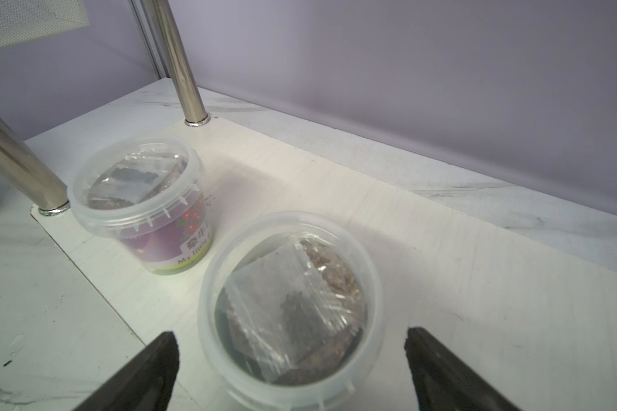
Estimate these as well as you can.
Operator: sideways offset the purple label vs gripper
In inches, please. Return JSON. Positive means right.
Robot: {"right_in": -2.9}
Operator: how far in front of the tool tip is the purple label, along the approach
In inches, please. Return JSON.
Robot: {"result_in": 2.1}
